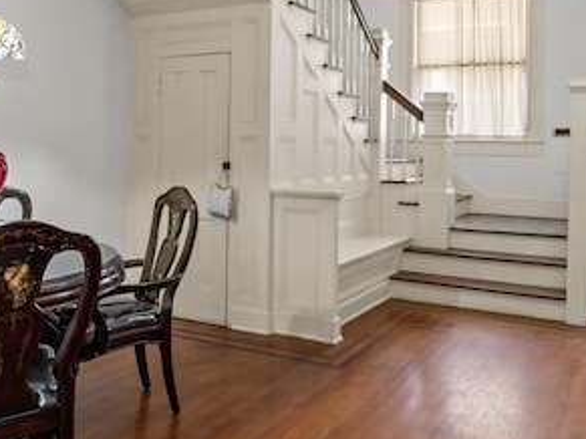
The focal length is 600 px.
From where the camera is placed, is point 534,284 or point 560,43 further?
point 560,43

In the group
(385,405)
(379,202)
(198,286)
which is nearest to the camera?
(385,405)

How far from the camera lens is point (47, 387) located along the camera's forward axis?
2138mm

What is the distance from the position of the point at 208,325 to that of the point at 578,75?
426 cm

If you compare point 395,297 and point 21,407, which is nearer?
point 21,407

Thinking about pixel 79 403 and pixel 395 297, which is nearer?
pixel 79 403

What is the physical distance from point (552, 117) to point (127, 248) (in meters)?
4.23

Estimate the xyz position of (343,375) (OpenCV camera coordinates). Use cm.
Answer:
(30, 86, 352)

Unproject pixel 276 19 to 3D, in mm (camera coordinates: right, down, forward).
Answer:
(-105, -1381, 4021)

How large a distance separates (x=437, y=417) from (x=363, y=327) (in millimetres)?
1438

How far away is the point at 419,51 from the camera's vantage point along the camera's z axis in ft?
21.3

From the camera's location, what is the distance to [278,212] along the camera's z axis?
13.6 ft

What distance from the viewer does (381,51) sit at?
540cm

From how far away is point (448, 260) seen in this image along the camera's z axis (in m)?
5.08

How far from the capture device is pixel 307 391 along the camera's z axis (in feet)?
10.8

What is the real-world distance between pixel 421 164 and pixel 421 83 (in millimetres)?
1425

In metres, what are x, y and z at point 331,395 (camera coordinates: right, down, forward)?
(0.21, 0.89, 3.25)

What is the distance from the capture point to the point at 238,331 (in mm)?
4308

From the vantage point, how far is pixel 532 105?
19.5 feet

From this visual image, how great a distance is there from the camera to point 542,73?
5868 millimetres

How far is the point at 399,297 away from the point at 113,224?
7.77 ft

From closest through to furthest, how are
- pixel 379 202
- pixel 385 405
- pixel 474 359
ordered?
pixel 385 405, pixel 474 359, pixel 379 202

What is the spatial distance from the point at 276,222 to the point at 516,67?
11.3 feet
